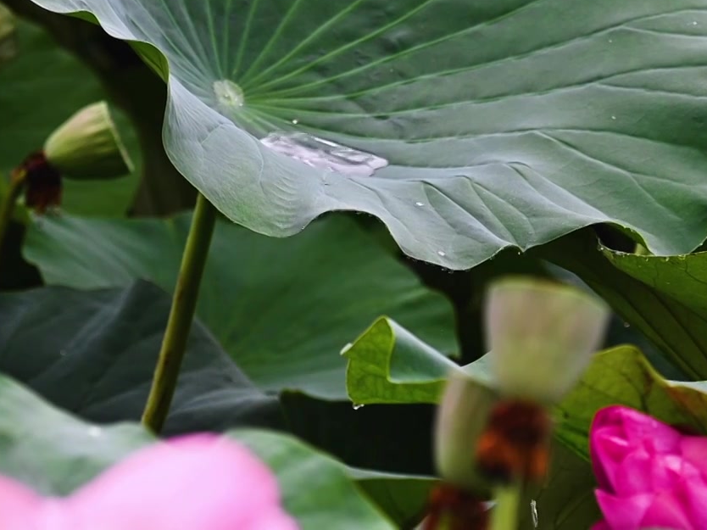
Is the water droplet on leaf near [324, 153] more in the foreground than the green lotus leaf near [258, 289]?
Yes.

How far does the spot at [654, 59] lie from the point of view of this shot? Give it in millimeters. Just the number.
1006

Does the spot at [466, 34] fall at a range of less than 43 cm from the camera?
No.

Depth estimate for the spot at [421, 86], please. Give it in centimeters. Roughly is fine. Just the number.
102

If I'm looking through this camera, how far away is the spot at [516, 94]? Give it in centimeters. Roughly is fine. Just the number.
101

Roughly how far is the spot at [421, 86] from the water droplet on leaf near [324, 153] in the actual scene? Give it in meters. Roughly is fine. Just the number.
0.08

